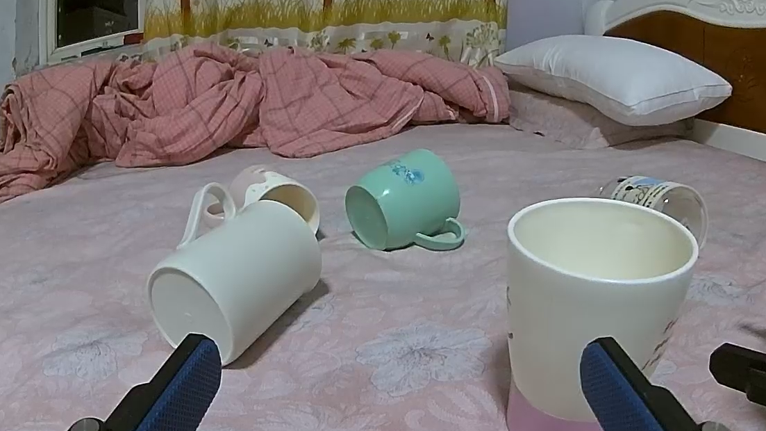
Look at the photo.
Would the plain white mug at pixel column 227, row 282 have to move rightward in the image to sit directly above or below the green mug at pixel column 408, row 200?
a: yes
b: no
a
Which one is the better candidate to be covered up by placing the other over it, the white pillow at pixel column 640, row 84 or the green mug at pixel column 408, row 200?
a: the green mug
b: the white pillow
a
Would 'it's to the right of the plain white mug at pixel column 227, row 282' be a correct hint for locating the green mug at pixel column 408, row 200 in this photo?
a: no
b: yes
b
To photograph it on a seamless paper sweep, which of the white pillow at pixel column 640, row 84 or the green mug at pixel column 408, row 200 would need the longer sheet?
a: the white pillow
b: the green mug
a
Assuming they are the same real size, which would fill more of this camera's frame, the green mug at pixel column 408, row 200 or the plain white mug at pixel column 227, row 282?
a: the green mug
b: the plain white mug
b
